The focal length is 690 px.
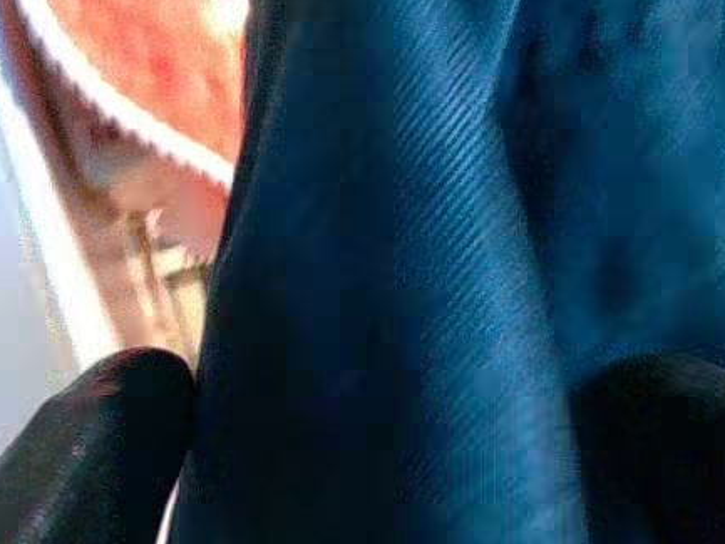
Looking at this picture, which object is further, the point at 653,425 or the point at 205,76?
the point at 205,76

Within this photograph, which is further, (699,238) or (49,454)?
(699,238)

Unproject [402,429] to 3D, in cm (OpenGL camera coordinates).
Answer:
(0.4, -1.6, -6.7)

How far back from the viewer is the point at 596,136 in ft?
0.32

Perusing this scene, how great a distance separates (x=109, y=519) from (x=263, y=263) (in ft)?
0.11

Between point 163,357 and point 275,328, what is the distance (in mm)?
27

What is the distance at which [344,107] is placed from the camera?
0.243 ft

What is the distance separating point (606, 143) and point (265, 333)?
54 millimetres

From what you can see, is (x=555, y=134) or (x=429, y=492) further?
(x=555, y=134)

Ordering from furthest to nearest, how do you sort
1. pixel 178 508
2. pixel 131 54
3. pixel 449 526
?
pixel 131 54, pixel 178 508, pixel 449 526

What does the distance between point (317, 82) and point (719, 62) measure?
0.204 feet

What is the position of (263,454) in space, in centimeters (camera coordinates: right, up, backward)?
(-1.1, -2.1, -7.7)

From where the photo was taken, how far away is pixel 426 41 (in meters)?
0.07

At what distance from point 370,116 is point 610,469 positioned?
0.06 metres

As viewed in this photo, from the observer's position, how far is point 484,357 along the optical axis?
2.63 inches

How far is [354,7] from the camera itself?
0.07 metres

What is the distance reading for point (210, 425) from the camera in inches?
3.41

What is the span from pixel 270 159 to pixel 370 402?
3.2cm

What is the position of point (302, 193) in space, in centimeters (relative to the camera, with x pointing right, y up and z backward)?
(-0.7, 0.9, -7.8)

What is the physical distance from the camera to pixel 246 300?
82 millimetres

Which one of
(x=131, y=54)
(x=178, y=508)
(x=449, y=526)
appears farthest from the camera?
(x=131, y=54)

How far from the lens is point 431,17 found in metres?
0.07

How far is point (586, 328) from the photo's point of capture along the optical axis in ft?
0.32
